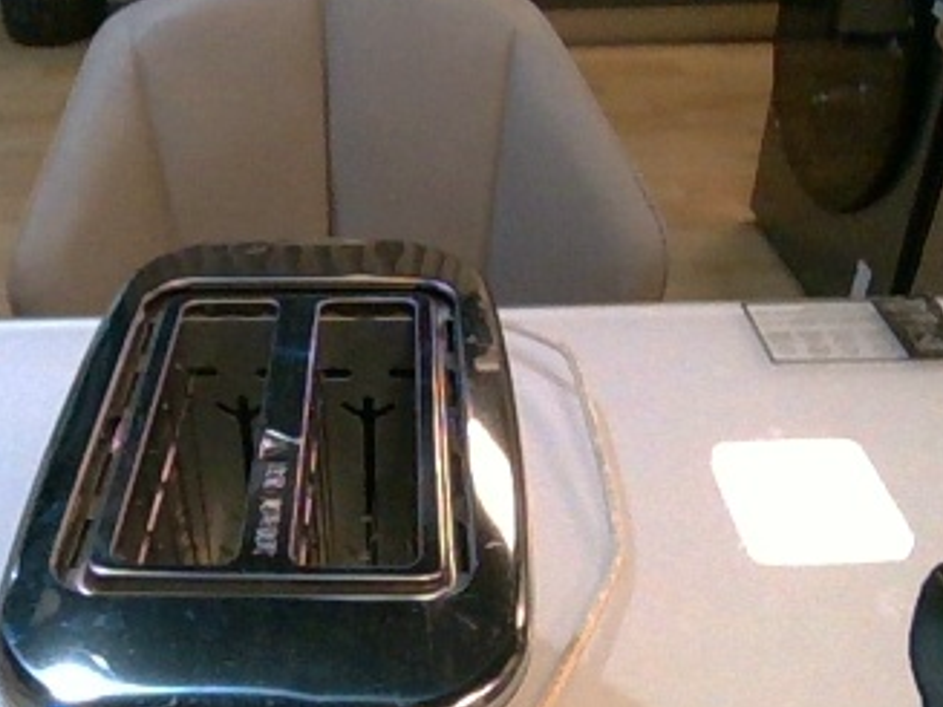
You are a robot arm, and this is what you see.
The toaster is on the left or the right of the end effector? left
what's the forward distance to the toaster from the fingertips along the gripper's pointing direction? 147mm
